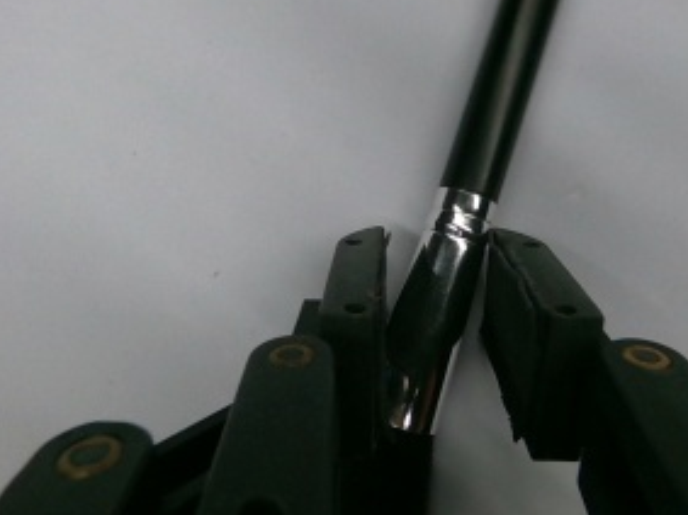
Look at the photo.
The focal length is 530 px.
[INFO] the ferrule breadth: 12 mm
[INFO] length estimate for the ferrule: 41 mm
